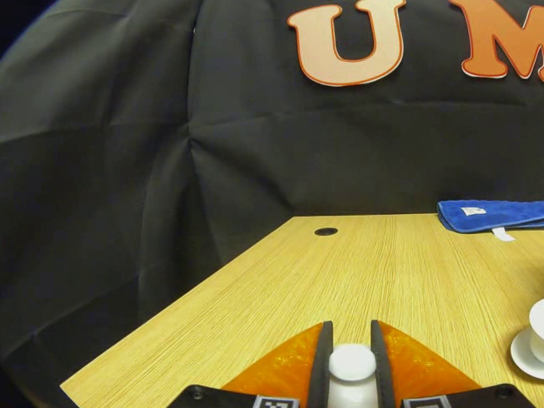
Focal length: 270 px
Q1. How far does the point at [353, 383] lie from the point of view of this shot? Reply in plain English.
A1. I'd estimate 8.8 centimetres.

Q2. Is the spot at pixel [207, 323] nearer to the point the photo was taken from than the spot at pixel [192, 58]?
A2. yes

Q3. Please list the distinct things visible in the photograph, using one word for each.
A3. Gripper, table, towel, letters, backdrop

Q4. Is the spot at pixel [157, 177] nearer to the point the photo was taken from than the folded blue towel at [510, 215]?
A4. no

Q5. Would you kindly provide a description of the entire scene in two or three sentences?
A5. A gripper with orange and black fingers is positioned over a light wooden table, with a white rounded object between its fingers. A folded blue cloth lies toward the back of the table, and a white object with a round base is partly visible at the right edge. Behind the table hangs a dark fabric backdrop bearing large orange-toned letters.

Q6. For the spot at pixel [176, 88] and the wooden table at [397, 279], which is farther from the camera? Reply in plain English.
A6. The spot at pixel [176, 88] is further.

